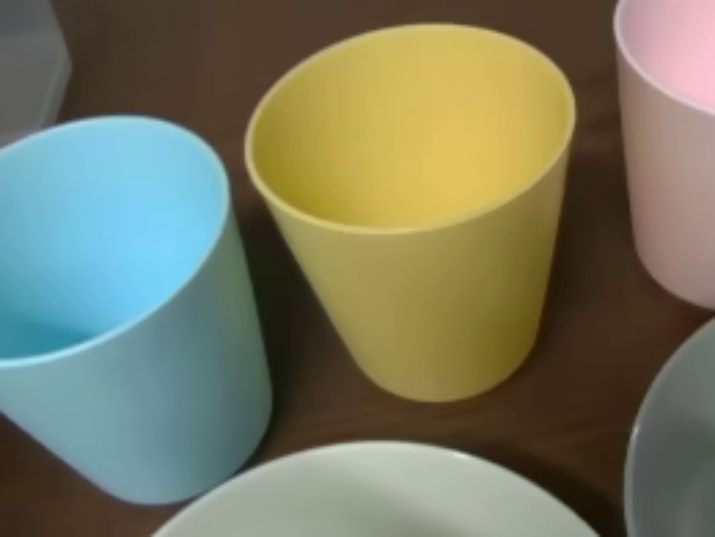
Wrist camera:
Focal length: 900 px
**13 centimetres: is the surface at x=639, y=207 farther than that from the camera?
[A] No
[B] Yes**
[B] Yes

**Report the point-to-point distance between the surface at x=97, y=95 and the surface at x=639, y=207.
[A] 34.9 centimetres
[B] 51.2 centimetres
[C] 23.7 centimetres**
[C] 23.7 centimetres

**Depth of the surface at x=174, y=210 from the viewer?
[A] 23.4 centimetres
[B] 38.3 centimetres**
[A] 23.4 centimetres

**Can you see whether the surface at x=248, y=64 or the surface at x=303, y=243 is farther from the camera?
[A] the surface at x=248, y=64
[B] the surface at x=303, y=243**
[A] the surface at x=248, y=64

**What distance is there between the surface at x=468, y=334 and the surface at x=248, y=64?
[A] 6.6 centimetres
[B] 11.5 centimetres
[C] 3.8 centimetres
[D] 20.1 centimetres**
[D] 20.1 centimetres

